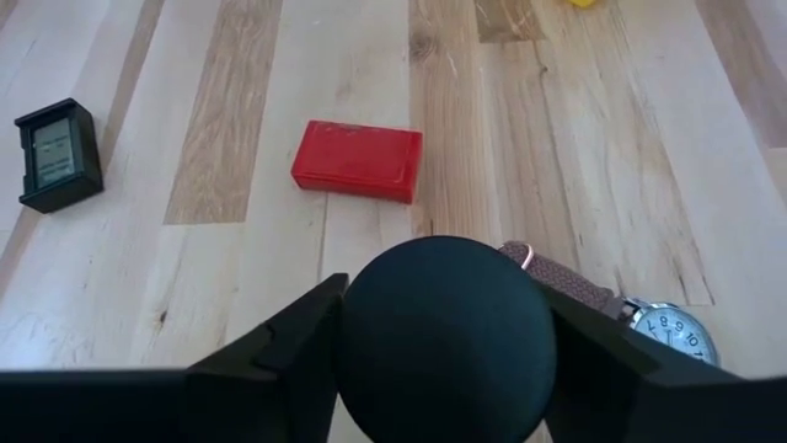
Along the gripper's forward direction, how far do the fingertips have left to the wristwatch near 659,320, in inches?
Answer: Roughly 1.4 inches.
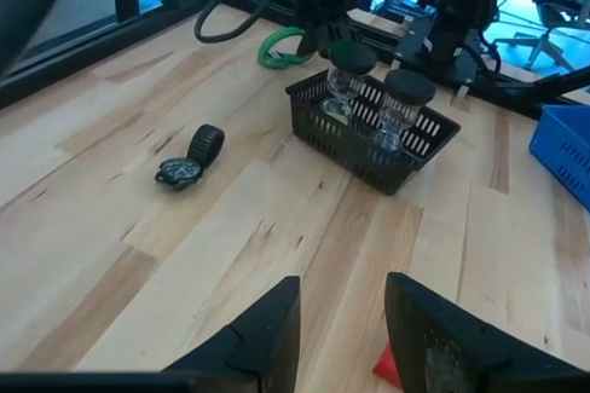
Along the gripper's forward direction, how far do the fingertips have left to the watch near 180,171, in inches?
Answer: Roughly 9.2 inches.
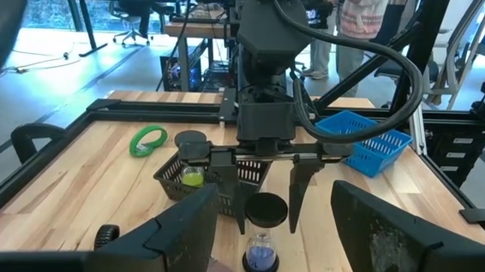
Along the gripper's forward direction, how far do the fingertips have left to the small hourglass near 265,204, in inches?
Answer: Roughly 6.3 inches.
